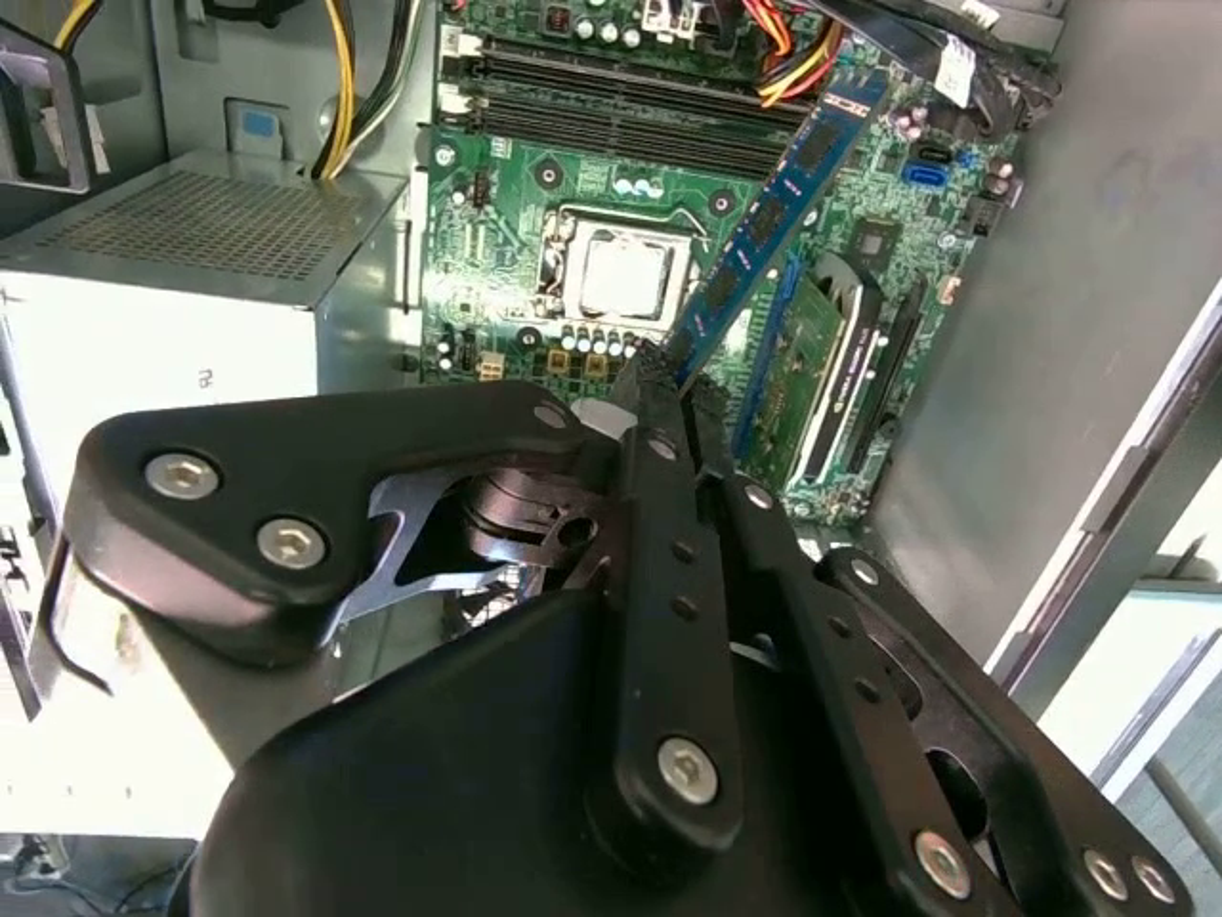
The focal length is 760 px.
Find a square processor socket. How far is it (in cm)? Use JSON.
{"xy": [625, 276], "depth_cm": 33.5}
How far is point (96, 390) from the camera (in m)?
0.203
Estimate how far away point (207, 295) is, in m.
0.192
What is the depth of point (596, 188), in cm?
31.9
